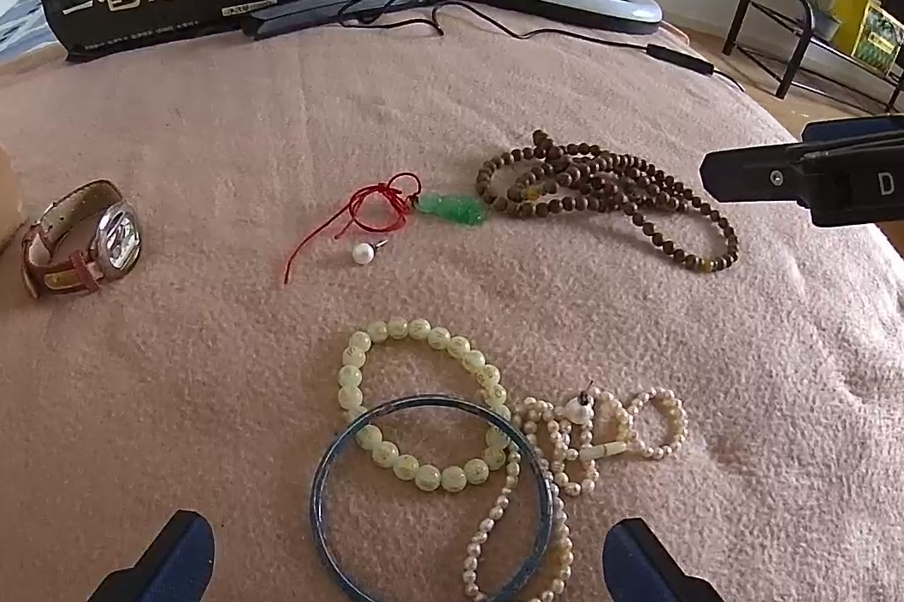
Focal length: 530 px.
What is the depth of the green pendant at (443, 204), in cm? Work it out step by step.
Real span ≈ 3.0 cm
Edge pixels: (418, 198), (485, 215)
Span in the image = √((485 - 418)² + (215 - 198)²) = 69 px
Distance = focal length × real span / span in the image = 530 × 3.0 / 69 = 23.0 cm
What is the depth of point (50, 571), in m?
0.130
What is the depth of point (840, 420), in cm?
17.6
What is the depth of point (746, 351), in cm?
19.2
